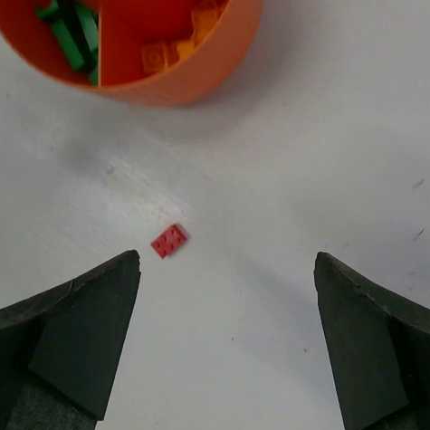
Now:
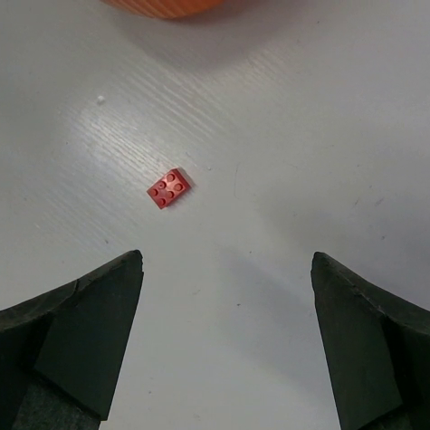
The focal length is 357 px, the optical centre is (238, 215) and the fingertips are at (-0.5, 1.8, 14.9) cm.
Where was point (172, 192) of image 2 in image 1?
[172, 244]
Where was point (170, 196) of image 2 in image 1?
[170, 247]
